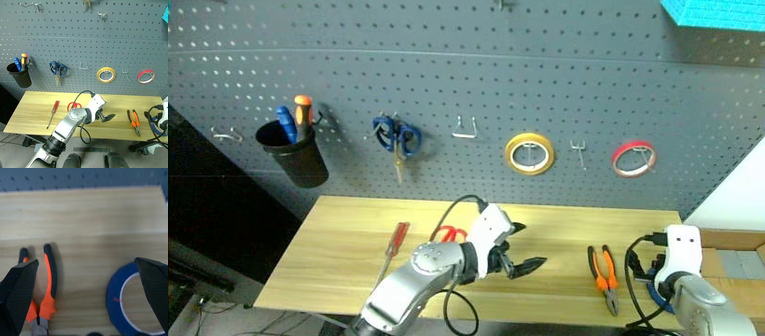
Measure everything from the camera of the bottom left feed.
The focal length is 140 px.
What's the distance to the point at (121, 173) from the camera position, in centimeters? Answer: 25.6cm.
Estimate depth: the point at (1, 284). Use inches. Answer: 2.5in.
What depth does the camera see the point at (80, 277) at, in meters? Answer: 0.198m.
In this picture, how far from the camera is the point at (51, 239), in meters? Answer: 0.219m.
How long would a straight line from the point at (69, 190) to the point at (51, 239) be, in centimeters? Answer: 11.1cm.
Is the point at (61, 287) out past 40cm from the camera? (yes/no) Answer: No.
